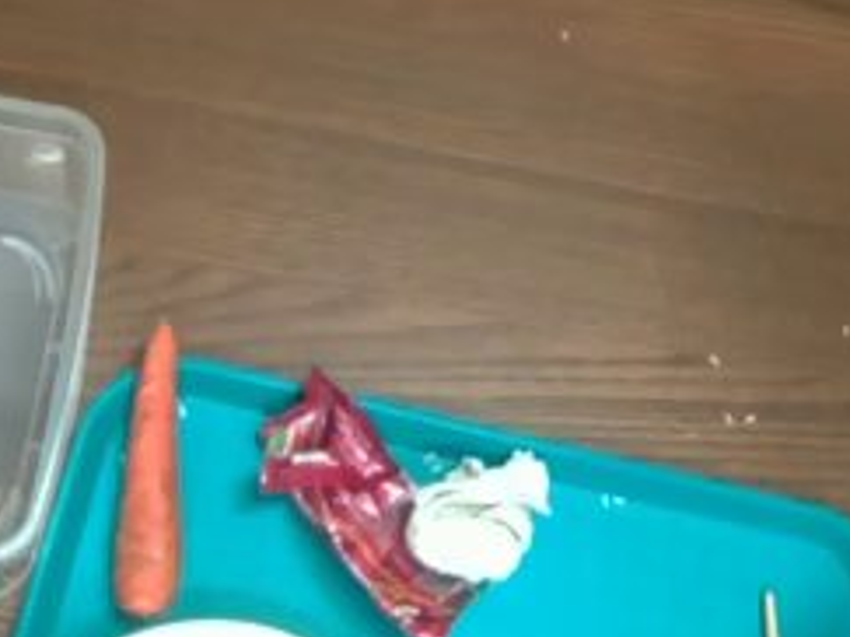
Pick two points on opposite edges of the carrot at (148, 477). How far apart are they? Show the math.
Real size ≈ 11.7 cm
Edges: (148, 344), (148, 614)
Apparent size = 614 − 344 = 270 px
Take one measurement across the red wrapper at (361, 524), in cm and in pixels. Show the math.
Real size ≈ 4.6 cm
Edges: (336, 550), (408, 478)
Apparent size = √((408 − 336)² + (550 − 478)²) = 102 px
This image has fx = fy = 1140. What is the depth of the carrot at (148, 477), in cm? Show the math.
Distance = focal length × real size ÷ apparent size = 1140 × 11.7 ÷ 270 = 49.4 cm
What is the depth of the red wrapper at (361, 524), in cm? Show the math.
Distance = focal length × real size ÷ apparent size = 1140 × 4.6 ÷ 102 = 51.4 cm
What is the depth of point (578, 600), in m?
0.546
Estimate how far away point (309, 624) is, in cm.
51.2
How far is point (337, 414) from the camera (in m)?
0.521
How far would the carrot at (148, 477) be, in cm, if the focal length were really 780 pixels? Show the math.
Distance = focal length × real size ÷ apparent size = 780 × 11.7 ÷ 270 = 33.8 cm
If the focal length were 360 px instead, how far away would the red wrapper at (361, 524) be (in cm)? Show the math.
Distance = focal length × real size ÷ apparent size = 360 × 4.6 ÷ 102 = 16.2 cm
